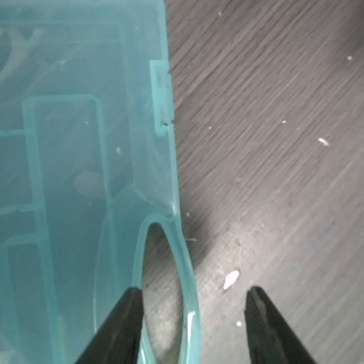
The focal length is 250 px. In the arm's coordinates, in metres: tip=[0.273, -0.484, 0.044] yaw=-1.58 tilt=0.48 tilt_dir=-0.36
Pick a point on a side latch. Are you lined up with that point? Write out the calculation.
Side latch: at (161, 96)
Spot straight below the gripper: (178, 276)
Offset right in the picture ≈ -0.008 m
Offset up in the picture ≈ 0.078 m
Picture right, in the arm's axes = (cos(yaw), sin(yaw)) = (cos(-1.58), sin(-1.58)) = (-0.009, -1.000)
Picture up, in the arm's axes = (-sin(yaw), cos(yaw)) = (1.000, -0.009)
Move = offset right · picture right + offset up · picture up = -0.008 · (-0.009, -1.000) + 0.078 · (1.000, -0.009) = (0.078, 0.007) m
Target = tip + move = (0.273, -0.484) + (0.078, 0.007) = (0.351, -0.477) m
Length of the move = √(0.078² + 0.007²) = 0.078 m
Lined up (within 0.02 m)? 0.078 ≥ 0.02, so no
